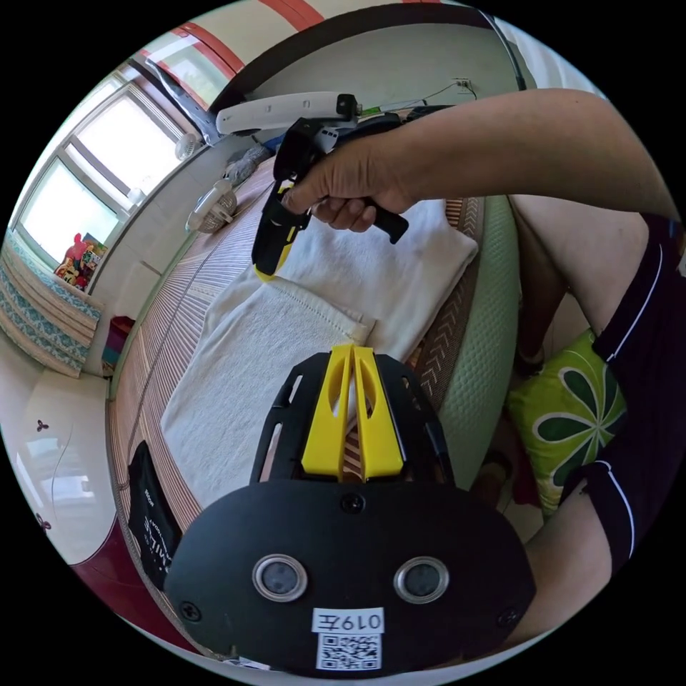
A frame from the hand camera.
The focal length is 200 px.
Operator: Guess how far point (424,232) is from the lens. Answer in a sentence.
Robot: The camera is 287 millimetres from point (424,232).
Operator: I need to know which of point (506,435) and point (491,267) is farther from the camera. Answer in a sentence.
Robot: It would be point (506,435).
Operator: When you look at this picture and think about how far things are from the camera, which would you say is nearer, point (493,392) or point (235,346)? Answer in a sentence.
Robot: It's point (493,392).
